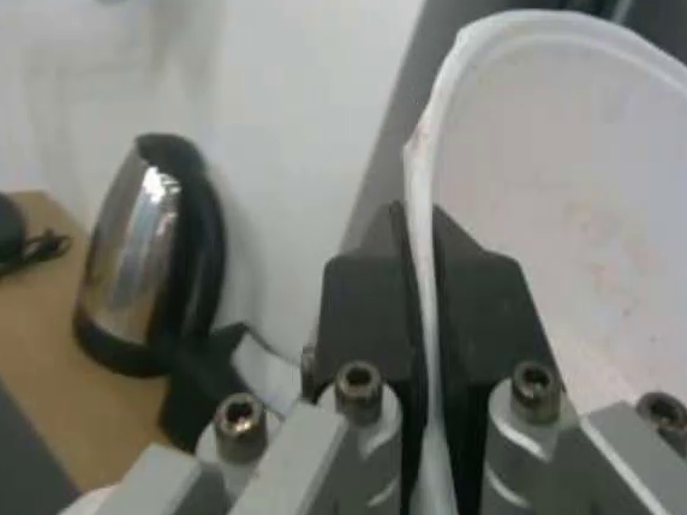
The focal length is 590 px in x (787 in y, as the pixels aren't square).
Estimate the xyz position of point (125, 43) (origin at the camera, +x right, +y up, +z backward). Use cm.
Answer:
(-35.3, 26.1, -95.3)

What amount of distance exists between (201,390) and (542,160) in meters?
0.577

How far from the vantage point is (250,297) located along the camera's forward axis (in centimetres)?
84.6

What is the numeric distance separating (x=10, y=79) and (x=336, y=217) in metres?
0.758

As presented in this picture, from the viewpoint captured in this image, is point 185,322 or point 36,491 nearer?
point 36,491

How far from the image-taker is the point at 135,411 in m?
0.757

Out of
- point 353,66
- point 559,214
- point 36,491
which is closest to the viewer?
point 559,214

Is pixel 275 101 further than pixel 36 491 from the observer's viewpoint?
Yes

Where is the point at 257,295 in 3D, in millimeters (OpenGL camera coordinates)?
(-122, -41, -840)

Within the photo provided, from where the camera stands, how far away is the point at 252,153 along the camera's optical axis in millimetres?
826

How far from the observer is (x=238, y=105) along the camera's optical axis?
0.835 m

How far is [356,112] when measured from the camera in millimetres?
732

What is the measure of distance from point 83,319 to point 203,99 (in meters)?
0.288

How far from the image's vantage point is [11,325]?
77.2cm

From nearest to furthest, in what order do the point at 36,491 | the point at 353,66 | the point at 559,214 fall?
1. the point at 559,214
2. the point at 36,491
3. the point at 353,66

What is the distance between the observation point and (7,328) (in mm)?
765

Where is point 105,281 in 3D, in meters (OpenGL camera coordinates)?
(-0.310, -0.023, -0.770)

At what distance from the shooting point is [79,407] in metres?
0.723

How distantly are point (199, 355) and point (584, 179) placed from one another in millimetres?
595

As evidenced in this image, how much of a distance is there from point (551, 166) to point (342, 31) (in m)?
0.575

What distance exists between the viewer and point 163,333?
2.604 ft

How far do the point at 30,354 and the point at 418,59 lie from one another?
1.843 feet

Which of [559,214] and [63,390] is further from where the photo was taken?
[63,390]
